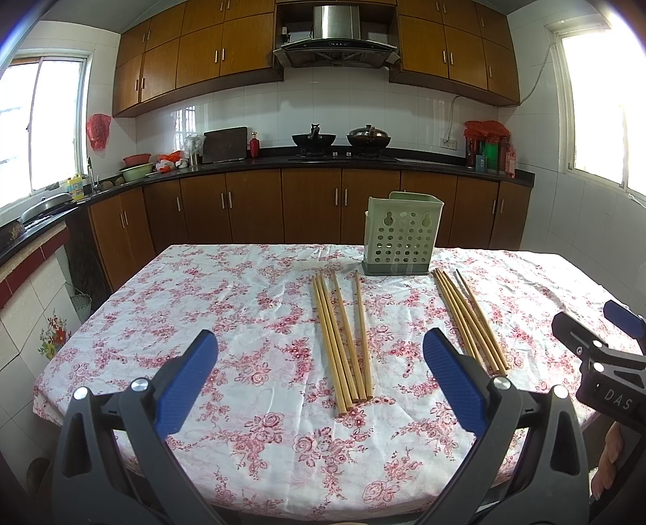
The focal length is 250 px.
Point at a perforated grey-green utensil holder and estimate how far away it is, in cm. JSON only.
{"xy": [402, 223], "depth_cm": 40.0}
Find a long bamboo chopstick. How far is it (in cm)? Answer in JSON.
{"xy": [479, 310], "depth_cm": 33.2}
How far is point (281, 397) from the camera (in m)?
0.22
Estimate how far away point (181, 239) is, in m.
1.68
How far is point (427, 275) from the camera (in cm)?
44.9
